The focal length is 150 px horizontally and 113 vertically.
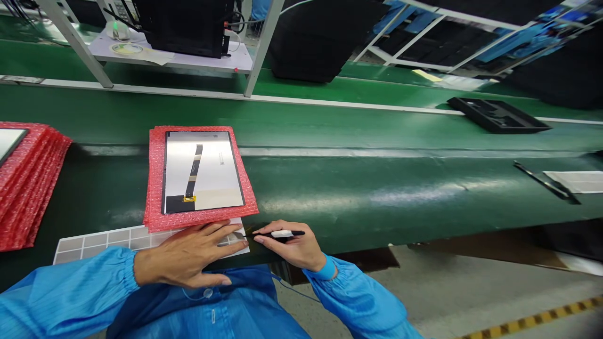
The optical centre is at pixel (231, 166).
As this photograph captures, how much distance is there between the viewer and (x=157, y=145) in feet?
1.077

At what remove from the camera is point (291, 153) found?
1.428 feet

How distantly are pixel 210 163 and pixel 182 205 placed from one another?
122mm

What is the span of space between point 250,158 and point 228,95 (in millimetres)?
355

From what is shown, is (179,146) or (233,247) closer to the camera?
(233,247)

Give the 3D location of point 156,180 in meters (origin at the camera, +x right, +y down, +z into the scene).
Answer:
(-0.146, 0.036, 0.290)

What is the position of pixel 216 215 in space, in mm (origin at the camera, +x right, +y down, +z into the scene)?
(-27, 120, 275)

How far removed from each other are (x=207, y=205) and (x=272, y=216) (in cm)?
16.5

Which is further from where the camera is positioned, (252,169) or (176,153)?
(252,169)

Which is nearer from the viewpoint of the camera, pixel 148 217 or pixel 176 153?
pixel 148 217

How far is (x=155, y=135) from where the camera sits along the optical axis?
34.1 centimetres

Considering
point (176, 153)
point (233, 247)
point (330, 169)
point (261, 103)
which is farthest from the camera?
point (261, 103)

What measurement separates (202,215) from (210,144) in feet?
0.664

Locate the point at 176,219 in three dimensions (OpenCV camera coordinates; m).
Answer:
(-0.095, 0.123, 0.258)

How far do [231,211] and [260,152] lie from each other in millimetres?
234

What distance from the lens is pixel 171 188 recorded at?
0.932 ft

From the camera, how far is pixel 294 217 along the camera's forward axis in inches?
13.67

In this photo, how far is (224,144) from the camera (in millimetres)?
356

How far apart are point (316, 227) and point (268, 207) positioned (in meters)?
0.119

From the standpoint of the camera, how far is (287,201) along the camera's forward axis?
36.4cm

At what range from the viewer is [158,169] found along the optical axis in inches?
11.87

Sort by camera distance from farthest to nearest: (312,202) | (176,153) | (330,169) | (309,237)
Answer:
(330,169)
(312,202)
(176,153)
(309,237)

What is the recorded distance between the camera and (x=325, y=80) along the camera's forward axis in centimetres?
70.6
